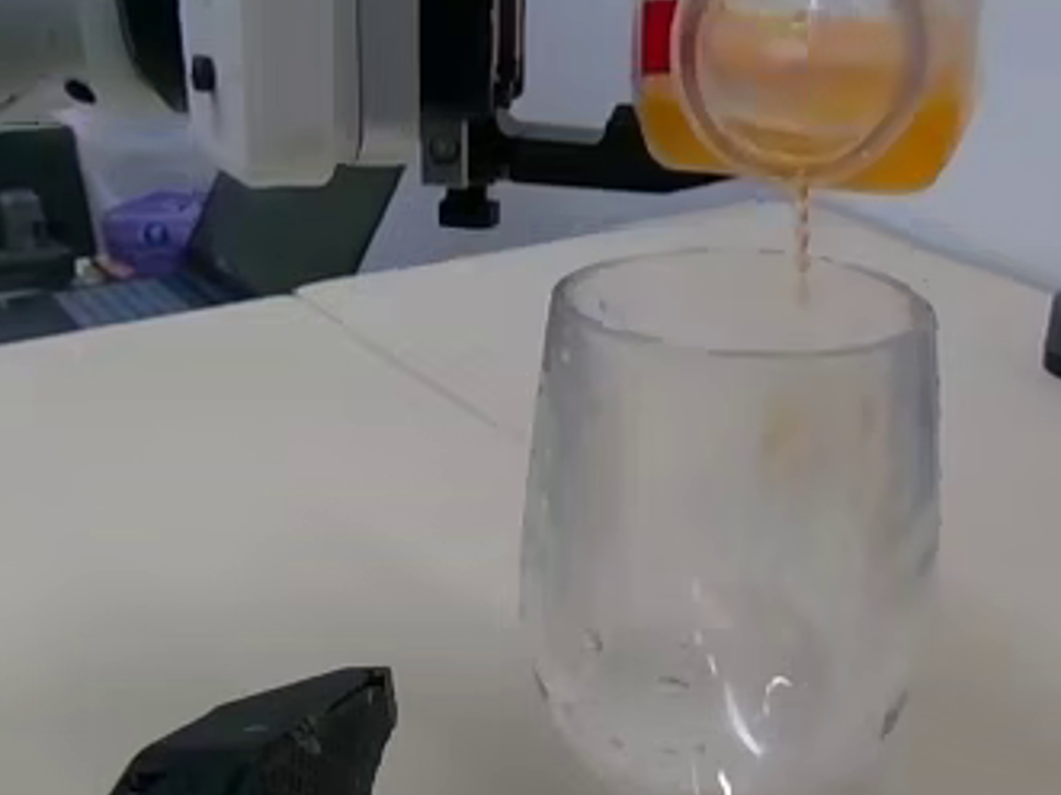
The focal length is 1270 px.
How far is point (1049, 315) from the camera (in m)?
0.745
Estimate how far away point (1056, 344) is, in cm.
66.4
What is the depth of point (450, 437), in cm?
56.6
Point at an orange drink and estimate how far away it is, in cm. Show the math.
Position in the image: (883, 113)
Opposite edges: (636, 46), (976, 46)
Span in pixels = 976 - 636 = 340 px
Physical span ≈ 5.7 cm
Distance = focal length × physical span / span in pixels = 1270 × 5.7 / 340 = 21.3 cm
